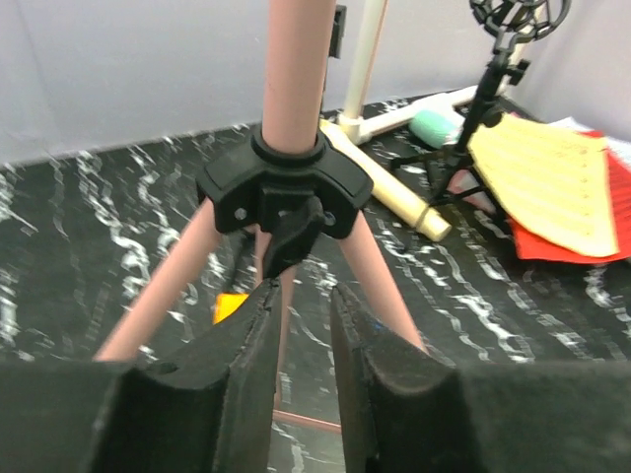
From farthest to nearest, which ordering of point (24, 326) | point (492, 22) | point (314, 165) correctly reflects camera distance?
point (492, 22) > point (24, 326) > point (314, 165)

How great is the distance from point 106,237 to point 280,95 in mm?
383

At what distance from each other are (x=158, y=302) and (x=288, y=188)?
0.072 meters

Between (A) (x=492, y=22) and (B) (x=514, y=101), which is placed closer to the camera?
(A) (x=492, y=22)

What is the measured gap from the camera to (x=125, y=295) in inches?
16.03

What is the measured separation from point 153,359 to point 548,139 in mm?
635

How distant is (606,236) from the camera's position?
1.636 ft

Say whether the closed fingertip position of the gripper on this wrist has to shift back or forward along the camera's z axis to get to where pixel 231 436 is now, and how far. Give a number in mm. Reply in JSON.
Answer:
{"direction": "back", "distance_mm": 78}

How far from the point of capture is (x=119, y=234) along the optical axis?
18.03 inches

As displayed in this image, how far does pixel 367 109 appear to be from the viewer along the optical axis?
28.00 inches

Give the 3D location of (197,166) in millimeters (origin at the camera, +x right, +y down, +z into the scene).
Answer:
(-153, -91, 553)

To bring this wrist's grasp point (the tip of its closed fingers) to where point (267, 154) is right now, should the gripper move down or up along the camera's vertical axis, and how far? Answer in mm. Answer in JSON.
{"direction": "up", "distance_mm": 47}

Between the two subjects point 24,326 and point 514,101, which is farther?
point 514,101

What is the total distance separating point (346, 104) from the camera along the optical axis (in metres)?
0.572

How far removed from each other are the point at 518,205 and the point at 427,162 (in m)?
0.119

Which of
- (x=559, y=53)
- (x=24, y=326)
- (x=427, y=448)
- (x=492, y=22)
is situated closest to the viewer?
(x=427, y=448)

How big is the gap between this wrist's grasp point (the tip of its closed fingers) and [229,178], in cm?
4.6

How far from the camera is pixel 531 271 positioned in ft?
1.643

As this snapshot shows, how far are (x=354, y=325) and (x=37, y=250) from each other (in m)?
0.439

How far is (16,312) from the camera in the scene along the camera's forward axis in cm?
37.9

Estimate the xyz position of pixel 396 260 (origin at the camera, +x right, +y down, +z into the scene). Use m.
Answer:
(0.092, 0.027, 0.484)

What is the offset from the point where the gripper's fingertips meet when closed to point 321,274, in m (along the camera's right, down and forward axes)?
(0.011, 0.022, 0.308)

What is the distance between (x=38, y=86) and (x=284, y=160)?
470 mm

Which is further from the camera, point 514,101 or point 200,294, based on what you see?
point 514,101

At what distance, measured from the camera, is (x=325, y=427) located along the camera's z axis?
1.104 feet

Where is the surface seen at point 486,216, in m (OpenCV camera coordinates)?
(0.224, -0.026, 0.559)

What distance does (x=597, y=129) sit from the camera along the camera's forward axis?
71.7cm
